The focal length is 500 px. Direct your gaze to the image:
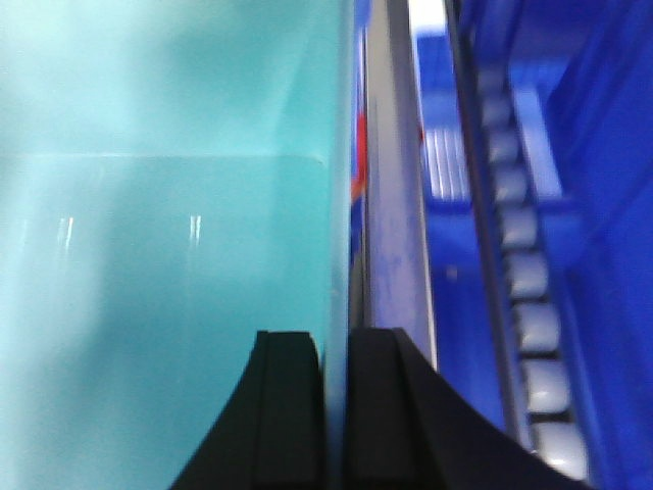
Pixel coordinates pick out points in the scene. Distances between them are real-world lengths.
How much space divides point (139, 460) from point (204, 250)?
87 millimetres

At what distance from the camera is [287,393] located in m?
0.091

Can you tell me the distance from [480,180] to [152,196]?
261 mm

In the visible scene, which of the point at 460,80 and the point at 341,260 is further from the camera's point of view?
the point at 460,80

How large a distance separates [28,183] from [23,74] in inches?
1.99

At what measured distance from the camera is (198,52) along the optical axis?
0.736ft

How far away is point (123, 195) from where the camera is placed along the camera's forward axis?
0.761 feet

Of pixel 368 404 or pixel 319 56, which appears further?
pixel 319 56

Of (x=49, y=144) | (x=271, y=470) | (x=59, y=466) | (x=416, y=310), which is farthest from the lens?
(x=416, y=310)

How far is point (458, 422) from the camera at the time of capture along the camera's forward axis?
0.260ft

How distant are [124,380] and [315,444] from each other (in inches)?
6.16

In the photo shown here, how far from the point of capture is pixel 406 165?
33.9 centimetres

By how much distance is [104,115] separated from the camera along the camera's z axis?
23.7 centimetres

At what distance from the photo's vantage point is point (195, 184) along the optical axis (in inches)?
9.30

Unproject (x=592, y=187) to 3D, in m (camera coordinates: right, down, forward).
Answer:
(0.174, -0.028, 0.334)

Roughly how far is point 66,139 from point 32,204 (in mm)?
34

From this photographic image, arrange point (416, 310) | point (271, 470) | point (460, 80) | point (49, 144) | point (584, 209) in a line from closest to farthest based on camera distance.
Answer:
point (271, 470)
point (49, 144)
point (416, 310)
point (584, 209)
point (460, 80)

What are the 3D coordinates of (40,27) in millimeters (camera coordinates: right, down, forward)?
(-127, -91, 227)

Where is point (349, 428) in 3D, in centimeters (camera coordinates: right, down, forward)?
(0.4, 3.3, 8.3)

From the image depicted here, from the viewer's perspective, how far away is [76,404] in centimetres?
20.8

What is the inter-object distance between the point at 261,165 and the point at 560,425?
22.2 centimetres

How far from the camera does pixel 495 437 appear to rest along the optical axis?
7.5 centimetres

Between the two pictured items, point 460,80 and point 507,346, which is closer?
point 507,346
